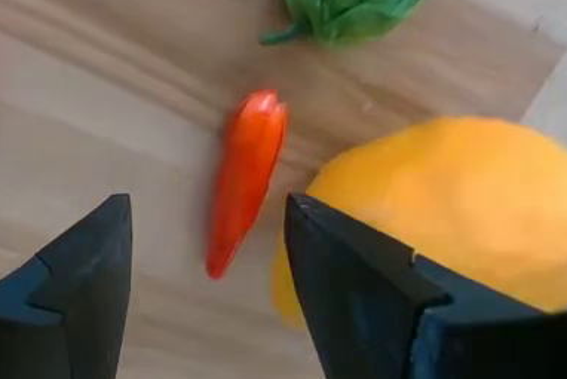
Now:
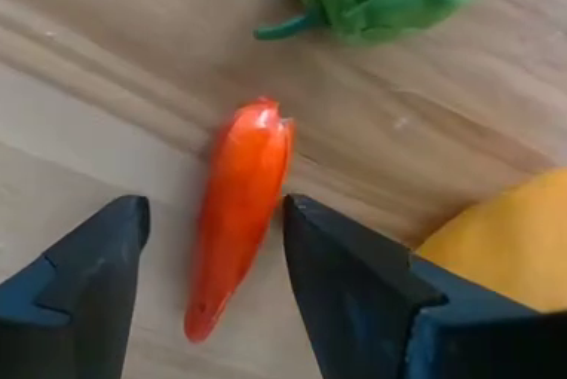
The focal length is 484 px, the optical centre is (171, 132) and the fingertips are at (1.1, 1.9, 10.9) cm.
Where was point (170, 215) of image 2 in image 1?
[193, 179]
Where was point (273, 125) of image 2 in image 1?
[273, 109]
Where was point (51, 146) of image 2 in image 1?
[104, 126]
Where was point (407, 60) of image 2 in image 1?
[368, 59]
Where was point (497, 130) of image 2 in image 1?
[436, 111]
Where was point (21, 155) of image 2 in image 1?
[81, 134]
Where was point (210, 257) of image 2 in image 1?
[224, 209]
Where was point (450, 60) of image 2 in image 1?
[399, 58]
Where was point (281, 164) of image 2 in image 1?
[278, 139]
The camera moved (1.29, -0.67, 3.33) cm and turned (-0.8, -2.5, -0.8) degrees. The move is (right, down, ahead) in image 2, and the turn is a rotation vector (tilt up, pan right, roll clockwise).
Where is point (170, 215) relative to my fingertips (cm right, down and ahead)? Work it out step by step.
In image 1: (193, 179)
Lens distortion: small
With the camera's turn undone = (193, 179) rotated by (0.8, 2.5, 0.8) degrees = (214, 173)
Shift in x = 214 - 170 = 44 px
Pixels from centre = 214 - 171 = 43 px
Depth = (focal length · move right - pixels from centre · move ahead) / shift = (484 · 1.29 - 43 · 3.33) / 44 = (624.36 - 143.19) / 44 = 481.17 / 44 = 10.9 cm
Right of the camera = (x - centre x) · depth / focal length = (170 - 171) · 10.9 / 484 = 0.0 cm
Down from the camera = (y - centre y) · depth / focal length = (215 - 132) · 10.9 / 484 = 1.9 cm
From the fingertips = (right, down, depth) - fingertips = (0.0, 1.9, 10.9) - (1.1, 1.9, 10.9) = (-1.1, 0.0, 0.0) cm
Between the fingers? yes
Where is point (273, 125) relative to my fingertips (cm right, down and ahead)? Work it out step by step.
In image 1: (273, 109)
Lens distortion: small
With the camera's turn undone = (273, 109) rotated by (0.8, 2.5, 0.8) degrees = (296, 104)
Shift in x = 296 - 273 = 23 px
Pixels from centre = 296 - 171 = 125 px
Depth = (focal length · move right - pixels from centre · move ahead) / shift = (484 · 1.29 - 125 · 3.33) / 23 = (624.36 - 416.25) / 23 = 208.11 / 23 = 9.0 cm
Right of the camera = (x - centre x) · depth / focal length = (273 - 171) · 9.0 / 484 = 1.9 cm
Down from the camera = (y - centre y) · depth / focal length = (125 - 132) · 9.0 / 484 = -0.1 cm
From the fingertips = (right, down, depth) - fingertips = (1.9, -0.1, 9.0) - (1.1, 1.9, 10.9) = (0.8, -2.0, -1.9) cm
Between the fingers? no
